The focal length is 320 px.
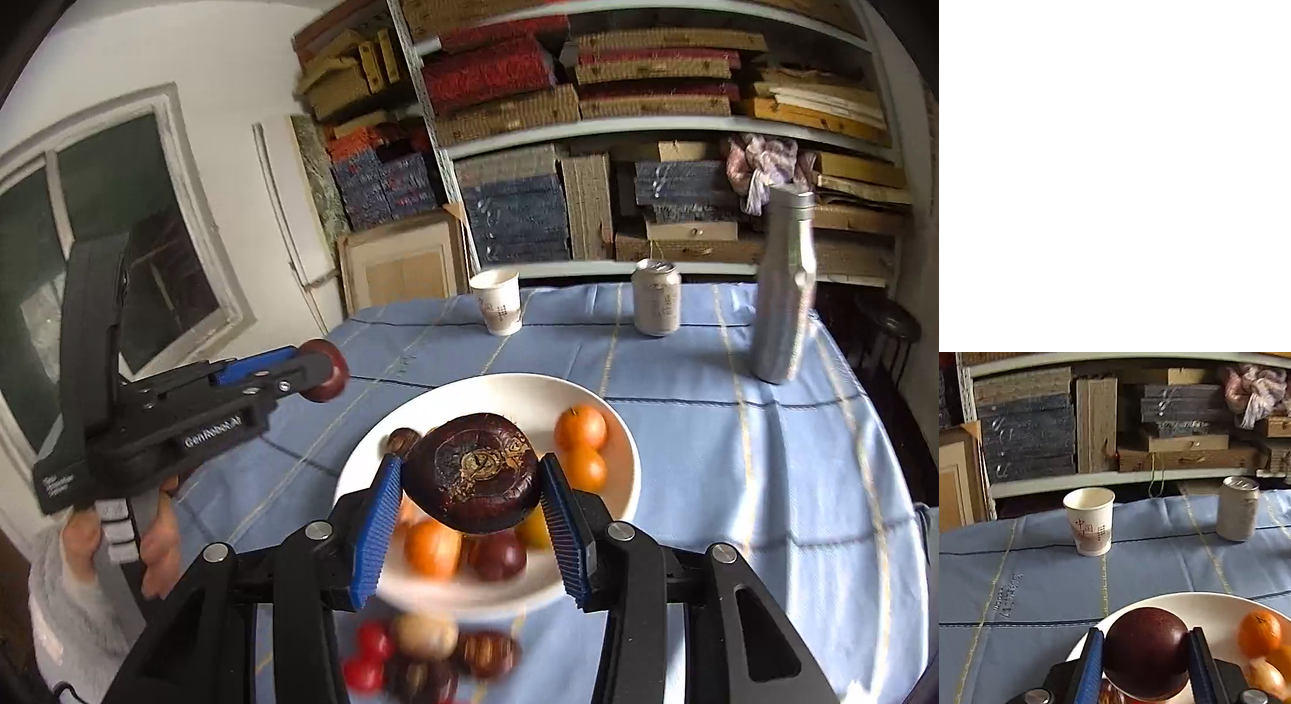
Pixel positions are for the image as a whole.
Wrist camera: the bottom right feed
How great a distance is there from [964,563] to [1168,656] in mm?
451

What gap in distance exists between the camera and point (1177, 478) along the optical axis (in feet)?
4.383

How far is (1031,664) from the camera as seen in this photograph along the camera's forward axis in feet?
1.009

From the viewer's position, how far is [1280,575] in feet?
1.324

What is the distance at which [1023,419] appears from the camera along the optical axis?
1.209 meters

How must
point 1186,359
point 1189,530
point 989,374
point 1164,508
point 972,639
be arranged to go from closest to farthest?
point 972,639 < point 1189,530 < point 1164,508 < point 989,374 < point 1186,359

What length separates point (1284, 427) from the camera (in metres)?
1.148

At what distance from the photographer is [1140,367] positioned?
1267 mm

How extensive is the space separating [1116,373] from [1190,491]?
61.7cm

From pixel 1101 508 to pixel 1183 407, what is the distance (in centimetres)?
97.2

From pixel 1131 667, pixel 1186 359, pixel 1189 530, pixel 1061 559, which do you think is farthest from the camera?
pixel 1186 359

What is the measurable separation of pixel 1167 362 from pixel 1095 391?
0.340 metres

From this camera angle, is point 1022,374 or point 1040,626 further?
point 1022,374

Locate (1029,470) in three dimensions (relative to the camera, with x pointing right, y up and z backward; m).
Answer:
(-0.362, 0.244, -1.315)

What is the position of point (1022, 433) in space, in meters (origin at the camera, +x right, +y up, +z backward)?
(-0.378, 0.388, -1.235)

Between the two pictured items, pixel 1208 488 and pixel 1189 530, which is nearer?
pixel 1189 530

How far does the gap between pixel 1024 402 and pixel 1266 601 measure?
1149mm

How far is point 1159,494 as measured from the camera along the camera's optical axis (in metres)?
1.374

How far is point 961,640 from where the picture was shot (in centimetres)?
33.8

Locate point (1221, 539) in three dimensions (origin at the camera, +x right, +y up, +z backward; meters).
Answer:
(0.169, -0.016, -0.493)

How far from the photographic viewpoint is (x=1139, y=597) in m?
0.391

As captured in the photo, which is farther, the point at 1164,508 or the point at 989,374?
the point at 989,374

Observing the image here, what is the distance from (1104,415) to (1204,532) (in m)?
0.900
